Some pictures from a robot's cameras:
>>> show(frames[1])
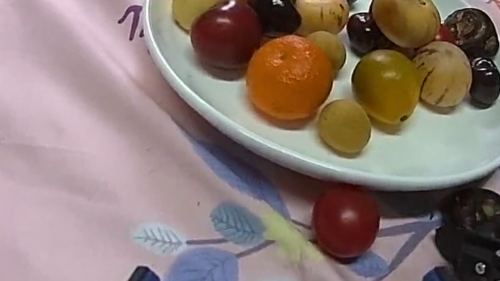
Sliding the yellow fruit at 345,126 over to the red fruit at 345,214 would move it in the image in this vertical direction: down.
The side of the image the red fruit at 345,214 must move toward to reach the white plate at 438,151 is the right.
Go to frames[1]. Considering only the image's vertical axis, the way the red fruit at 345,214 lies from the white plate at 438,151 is down.
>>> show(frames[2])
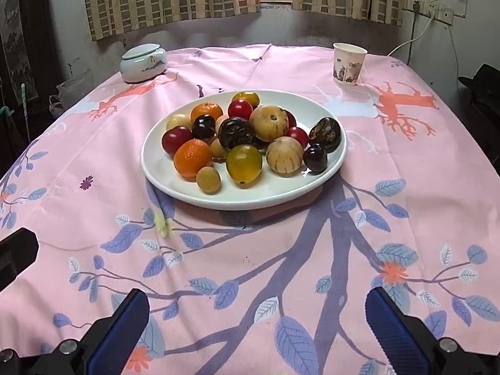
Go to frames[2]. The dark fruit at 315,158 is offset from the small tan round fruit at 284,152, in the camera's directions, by 1.3 in to the right, 0.2 in down and 0.0 in forward.
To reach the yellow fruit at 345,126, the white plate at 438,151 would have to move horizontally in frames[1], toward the left.
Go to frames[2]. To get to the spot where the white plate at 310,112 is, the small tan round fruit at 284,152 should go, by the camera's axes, 1.9 in to the right, 3.3 in up and 3.3 in forward.
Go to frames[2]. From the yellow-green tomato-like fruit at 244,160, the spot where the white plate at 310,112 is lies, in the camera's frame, 3.6 in to the right, 3.7 in up and 3.5 in forward.
